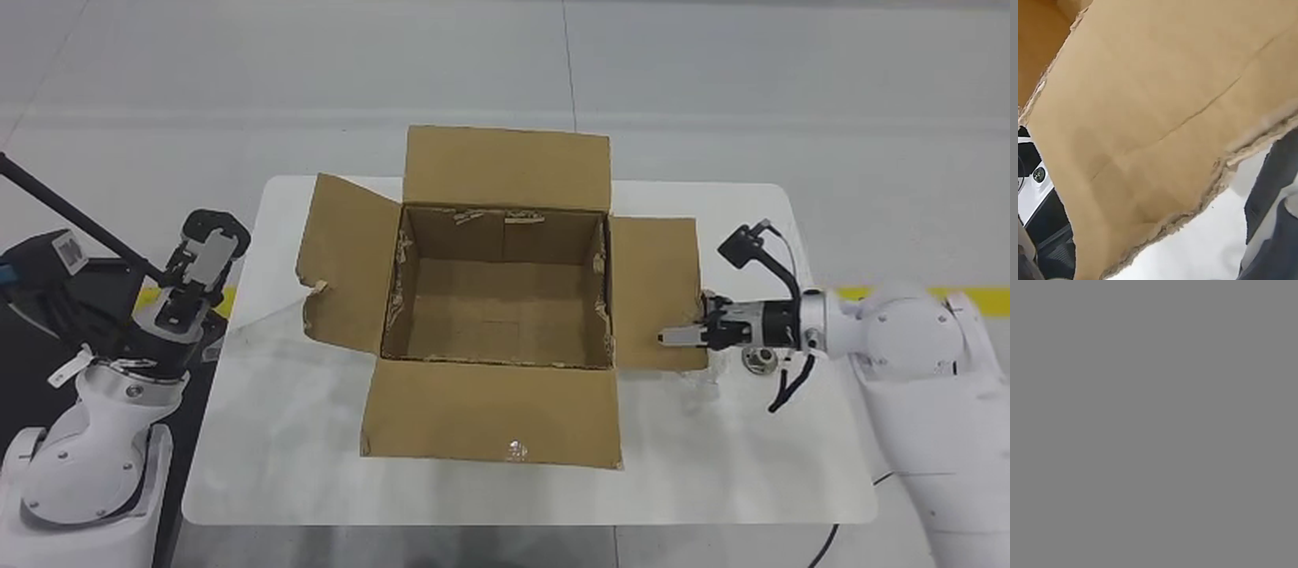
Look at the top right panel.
<question>camera to the spot at 1129,269 distance pls</question>
<answer>~347 mm</answer>
<question>Which lies at the greater depth: the spot at 1194,251 or the spot at 1140,44?</question>
<answer>the spot at 1194,251</answer>
<question>What depth would a depth sensor at the camera report for the spot at 1135,32?</question>
<answer>~117 mm</answer>
<question>Could you check if the spot at 1165,48 is closer to the camera than 200 mm?</question>
<answer>yep</answer>
<question>So how far is the spot at 1150,273 from the spot at 1129,269?</question>
<answer>~32 mm</answer>
<question>Find the distance between the spot at 1150,273 and the camera.</question>
<answer>~328 mm</answer>
<question>Please compute the straight-line distance between the spot at 1138,258 and the spot at 1140,44.</question>
<answer>~286 mm</answer>
